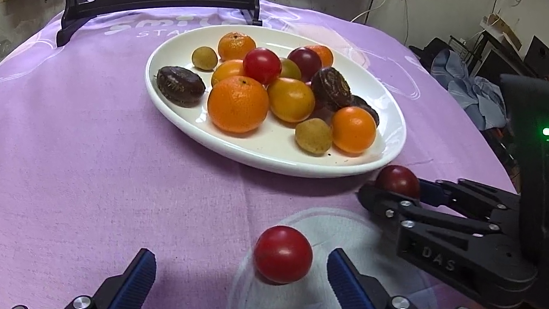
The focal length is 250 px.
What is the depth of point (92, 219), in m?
0.138
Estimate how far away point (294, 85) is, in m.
0.185
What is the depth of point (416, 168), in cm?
21.7
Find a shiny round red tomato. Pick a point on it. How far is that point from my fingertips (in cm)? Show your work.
Where the fingertips would meet: pixel (240, 252), depth ≈ 13.1 cm
Shiny round red tomato: pixel (282, 253), depth ≈ 12.2 cm
Forward = object depth − fingertip depth = 12.2 − 13.1 = -0.9 cm
Right of the fingertips ≈ 2.1 cm
Down from the fingertips ≈ -0.1 cm
Distance = √(forward² + right² + down²) = √((-0.9)² + 2.1² + (-0.1)²) = 2.3 cm
